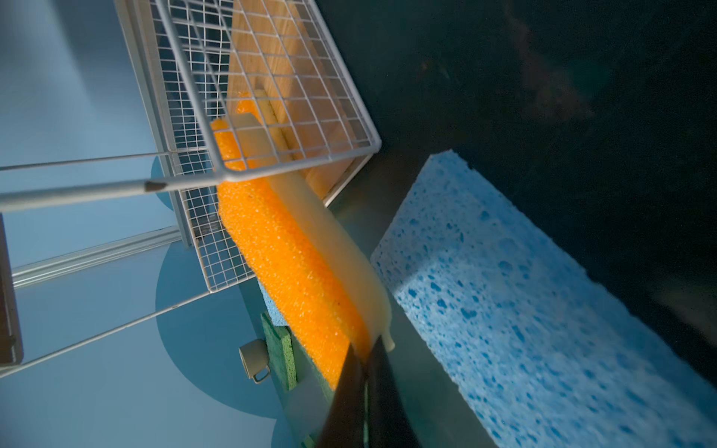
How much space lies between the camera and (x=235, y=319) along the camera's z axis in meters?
0.740

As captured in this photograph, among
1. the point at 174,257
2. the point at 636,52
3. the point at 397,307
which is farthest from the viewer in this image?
the point at 174,257

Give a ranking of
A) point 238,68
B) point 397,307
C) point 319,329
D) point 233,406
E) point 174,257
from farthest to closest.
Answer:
point 174,257 > point 233,406 > point 238,68 > point 397,307 > point 319,329

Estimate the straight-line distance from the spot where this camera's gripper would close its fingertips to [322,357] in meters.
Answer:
0.018

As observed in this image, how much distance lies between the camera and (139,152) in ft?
1.622

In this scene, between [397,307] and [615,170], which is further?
[397,307]

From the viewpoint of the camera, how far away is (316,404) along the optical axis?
1.196 feet

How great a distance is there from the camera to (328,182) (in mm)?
167

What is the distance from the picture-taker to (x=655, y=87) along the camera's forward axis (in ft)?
0.201

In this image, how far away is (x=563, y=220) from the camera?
0.268 ft

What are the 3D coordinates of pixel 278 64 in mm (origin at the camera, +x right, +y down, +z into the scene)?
(-59, -101, 185)

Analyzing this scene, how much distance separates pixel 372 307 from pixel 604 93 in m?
0.090

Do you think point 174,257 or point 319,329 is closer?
point 319,329

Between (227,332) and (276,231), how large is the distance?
0.772m

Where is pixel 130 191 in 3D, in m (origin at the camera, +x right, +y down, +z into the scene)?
(-0.072, -0.006, 0.079)

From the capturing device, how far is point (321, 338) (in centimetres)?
9.8

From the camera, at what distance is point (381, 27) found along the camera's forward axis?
11.9 centimetres

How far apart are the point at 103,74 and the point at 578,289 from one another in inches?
22.17

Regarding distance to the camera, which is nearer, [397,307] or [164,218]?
[397,307]

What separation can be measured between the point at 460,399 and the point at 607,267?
0.338 ft

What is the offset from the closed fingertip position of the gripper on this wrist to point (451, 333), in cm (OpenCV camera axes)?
(4.1, 0.1, 1.8)

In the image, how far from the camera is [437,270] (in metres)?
0.111

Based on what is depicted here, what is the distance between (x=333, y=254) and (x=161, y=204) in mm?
751

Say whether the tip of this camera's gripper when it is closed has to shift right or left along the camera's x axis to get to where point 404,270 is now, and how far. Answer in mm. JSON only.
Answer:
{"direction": "right", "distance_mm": 23}

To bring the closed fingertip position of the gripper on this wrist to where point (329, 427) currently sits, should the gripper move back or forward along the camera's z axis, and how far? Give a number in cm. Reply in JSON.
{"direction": "back", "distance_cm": 3.6}

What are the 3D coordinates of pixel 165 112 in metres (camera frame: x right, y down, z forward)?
(-0.301, -0.144, 0.389)

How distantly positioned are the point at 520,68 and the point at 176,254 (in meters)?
0.912
